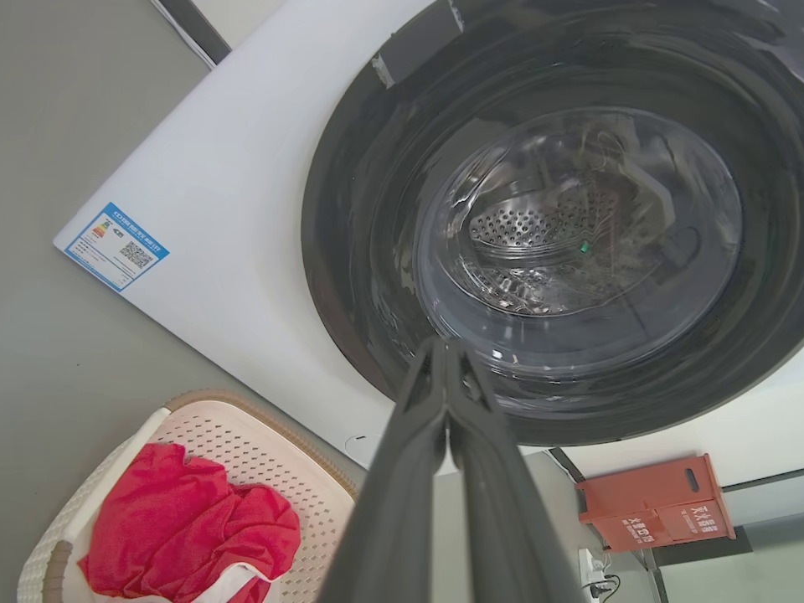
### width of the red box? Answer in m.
0.45

